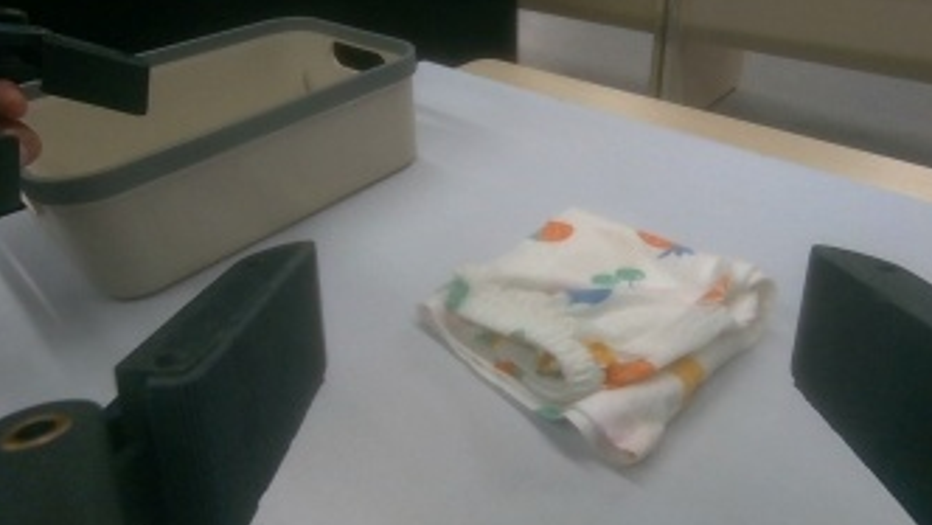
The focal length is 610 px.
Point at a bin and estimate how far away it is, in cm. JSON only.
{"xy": [245, 161], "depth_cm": 37.3}
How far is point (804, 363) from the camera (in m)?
0.091
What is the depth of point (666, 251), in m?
0.357
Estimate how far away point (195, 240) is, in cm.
36.9
